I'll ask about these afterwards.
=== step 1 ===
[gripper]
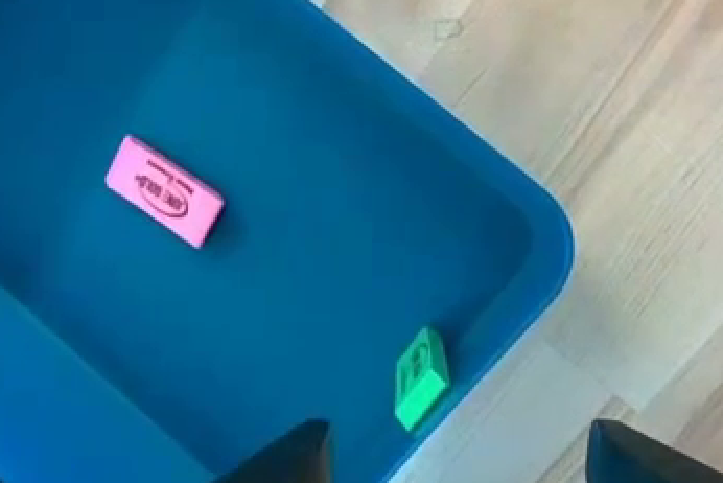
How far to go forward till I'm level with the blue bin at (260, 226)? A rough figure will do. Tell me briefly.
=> Approx. 6 in.
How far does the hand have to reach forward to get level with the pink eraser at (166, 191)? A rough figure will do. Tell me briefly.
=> Looks like 6 in.
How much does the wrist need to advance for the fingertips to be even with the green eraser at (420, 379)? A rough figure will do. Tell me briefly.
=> 4 in or so.
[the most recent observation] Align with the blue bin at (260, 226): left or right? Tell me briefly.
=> left
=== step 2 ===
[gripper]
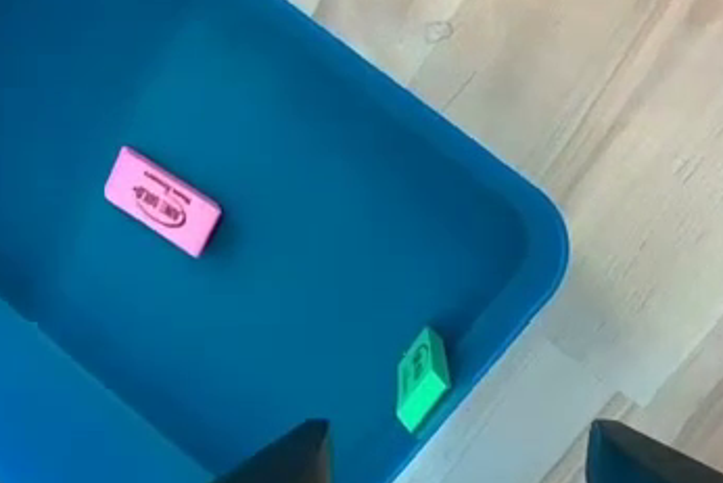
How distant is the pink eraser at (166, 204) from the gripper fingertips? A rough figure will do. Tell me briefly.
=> My estimate: 8 in.
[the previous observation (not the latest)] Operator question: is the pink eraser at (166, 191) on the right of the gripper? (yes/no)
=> No
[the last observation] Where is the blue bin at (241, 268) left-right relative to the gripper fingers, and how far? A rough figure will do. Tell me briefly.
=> About 3 in to the left, I think.
